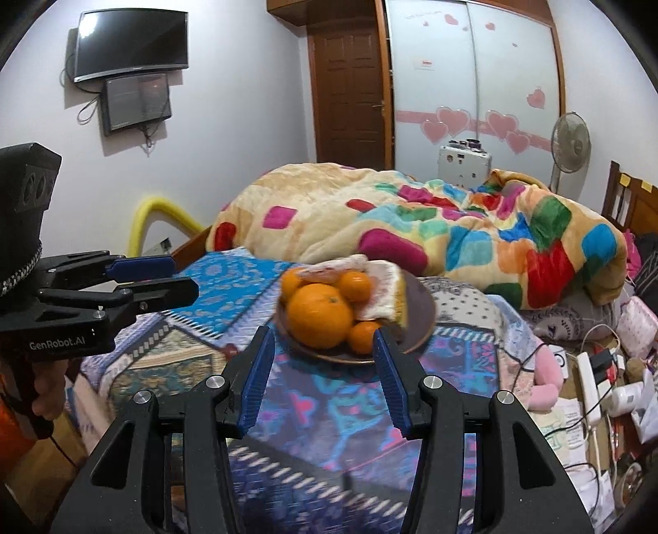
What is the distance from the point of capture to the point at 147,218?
3.641 feet

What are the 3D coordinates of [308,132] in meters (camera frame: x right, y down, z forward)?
(-0.145, -1.602, 2.605)

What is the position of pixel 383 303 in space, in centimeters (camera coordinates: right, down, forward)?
(6.1, 3.0, 24.3)

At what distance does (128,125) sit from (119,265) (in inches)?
48.27

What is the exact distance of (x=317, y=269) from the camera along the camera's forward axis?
0.258 m

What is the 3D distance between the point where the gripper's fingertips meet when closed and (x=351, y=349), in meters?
0.131

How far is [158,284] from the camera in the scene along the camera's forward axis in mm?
126

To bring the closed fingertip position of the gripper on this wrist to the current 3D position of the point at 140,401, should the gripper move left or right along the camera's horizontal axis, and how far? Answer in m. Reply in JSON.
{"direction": "left", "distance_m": 0.056}

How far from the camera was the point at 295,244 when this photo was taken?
0.622 metres

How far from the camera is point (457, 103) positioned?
4.679 ft

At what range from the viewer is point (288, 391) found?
22.5cm

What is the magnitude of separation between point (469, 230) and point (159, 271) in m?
0.650

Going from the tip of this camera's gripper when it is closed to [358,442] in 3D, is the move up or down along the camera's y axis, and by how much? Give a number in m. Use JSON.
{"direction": "down", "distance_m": 0.104}

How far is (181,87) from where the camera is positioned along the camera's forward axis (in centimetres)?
104.7

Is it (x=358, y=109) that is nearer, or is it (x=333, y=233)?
(x=333, y=233)

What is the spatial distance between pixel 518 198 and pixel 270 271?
2.500ft

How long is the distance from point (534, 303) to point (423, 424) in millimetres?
573

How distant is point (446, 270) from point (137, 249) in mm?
1352

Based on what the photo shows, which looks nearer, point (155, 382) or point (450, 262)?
point (155, 382)

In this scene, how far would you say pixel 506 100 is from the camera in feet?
3.943

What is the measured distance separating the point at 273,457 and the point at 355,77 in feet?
9.530

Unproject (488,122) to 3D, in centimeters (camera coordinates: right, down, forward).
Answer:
(128.5, -115.9, 138.6)

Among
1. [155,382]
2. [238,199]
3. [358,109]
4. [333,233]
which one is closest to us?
[155,382]

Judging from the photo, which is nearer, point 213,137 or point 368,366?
point 368,366

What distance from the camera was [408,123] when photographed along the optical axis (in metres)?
1.694

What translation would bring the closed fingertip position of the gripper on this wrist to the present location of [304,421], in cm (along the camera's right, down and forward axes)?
(-1.5, 9.3, 6.6)

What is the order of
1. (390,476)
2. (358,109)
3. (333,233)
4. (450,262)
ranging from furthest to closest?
(358,109) > (333,233) > (450,262) > (390,476)
